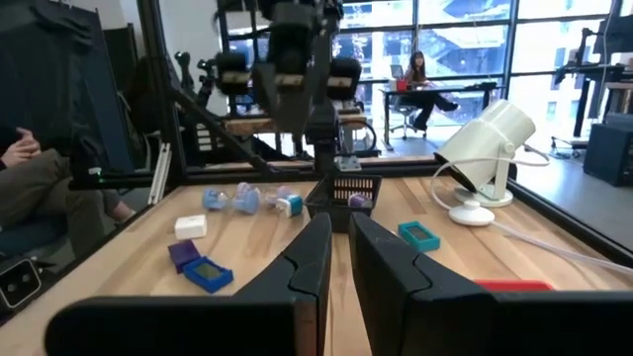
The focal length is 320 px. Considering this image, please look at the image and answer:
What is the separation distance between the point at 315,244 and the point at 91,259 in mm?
528

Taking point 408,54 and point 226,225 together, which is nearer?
point 226,225

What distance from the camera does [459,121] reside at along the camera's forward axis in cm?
416.1

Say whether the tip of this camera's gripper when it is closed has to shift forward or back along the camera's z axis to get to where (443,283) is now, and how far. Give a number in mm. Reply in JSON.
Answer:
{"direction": "back", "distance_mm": 49}

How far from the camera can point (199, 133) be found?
6.151ft

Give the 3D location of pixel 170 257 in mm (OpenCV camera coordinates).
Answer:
(-210, 122, 466)

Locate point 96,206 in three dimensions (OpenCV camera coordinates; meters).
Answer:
(-0.943, 0.138, 1.372)

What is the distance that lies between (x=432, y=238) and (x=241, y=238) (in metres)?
0.291

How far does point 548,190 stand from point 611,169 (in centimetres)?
56.8

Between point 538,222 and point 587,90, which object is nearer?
point 538,222

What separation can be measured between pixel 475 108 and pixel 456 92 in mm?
341

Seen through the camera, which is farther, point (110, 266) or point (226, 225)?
point (226, 225)

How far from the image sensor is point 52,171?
1306 mm

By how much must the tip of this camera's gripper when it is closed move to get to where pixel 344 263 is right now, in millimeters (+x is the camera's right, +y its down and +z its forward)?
(30, 102, 324)

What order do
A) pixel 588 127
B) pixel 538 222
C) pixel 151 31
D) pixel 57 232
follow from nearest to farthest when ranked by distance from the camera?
pixel 538 222, pixel 151 31, pixel 57 232, pixel 588 127

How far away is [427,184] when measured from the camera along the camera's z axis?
2.319 feet

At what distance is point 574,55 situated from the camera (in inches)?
128.65

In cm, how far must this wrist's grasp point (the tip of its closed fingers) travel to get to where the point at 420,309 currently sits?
5.6

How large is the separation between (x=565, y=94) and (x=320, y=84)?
462.5 centimetres

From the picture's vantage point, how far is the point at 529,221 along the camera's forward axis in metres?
0.515

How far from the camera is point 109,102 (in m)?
3.240

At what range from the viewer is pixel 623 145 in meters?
2.571

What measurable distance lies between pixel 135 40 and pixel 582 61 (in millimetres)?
4742

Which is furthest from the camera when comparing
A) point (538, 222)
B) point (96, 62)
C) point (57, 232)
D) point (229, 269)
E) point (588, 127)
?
point (588, 127)

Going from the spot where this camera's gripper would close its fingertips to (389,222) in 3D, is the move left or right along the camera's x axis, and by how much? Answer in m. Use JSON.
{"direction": "right", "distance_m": 0.115}

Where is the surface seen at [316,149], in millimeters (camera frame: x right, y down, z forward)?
(3, -57, 748)

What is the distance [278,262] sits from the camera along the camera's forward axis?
0.230 ft
